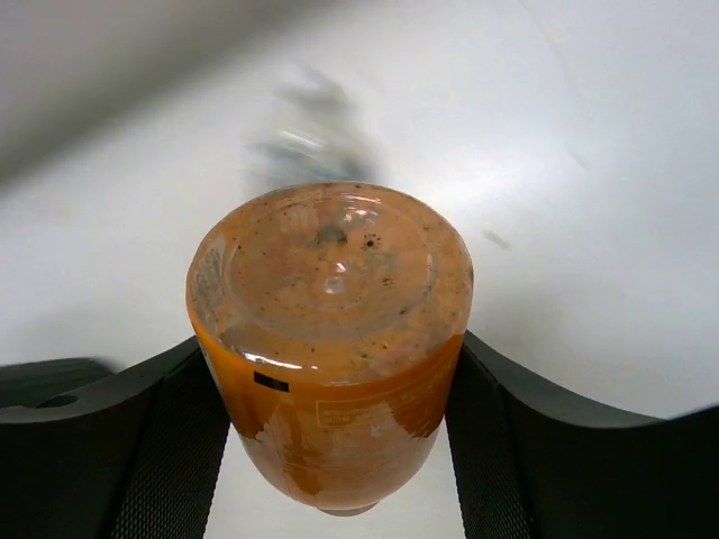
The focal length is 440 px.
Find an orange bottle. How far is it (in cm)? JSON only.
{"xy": [330, 289], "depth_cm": 10.0}
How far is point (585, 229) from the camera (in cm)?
30.8
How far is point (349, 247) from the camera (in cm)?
10.8
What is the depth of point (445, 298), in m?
0.10
